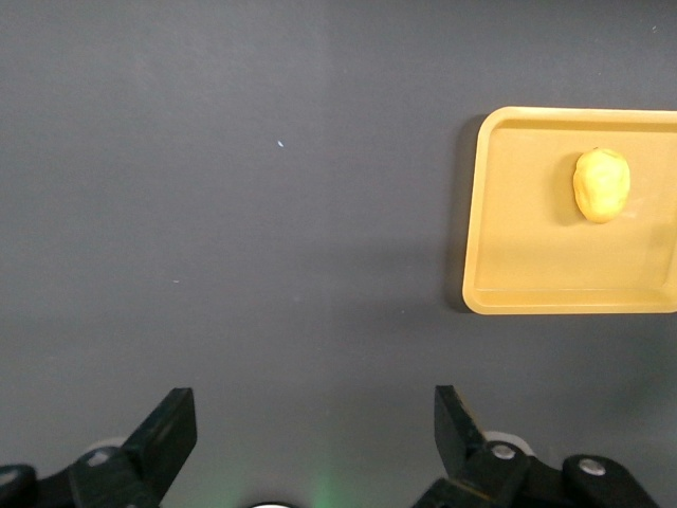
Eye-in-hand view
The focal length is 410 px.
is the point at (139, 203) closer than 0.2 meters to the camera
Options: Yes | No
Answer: No
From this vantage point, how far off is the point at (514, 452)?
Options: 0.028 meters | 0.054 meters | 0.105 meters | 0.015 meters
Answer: 0.105 meters
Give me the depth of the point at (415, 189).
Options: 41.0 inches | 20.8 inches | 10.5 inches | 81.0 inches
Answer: 20.8 inches
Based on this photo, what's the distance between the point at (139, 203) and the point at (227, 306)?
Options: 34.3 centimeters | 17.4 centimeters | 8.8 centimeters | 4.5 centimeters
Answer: 17.4 centimeters
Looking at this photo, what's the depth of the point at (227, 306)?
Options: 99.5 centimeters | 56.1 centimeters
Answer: 56.1 centimeters
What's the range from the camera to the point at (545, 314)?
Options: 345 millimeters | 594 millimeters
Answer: 594 millimeters
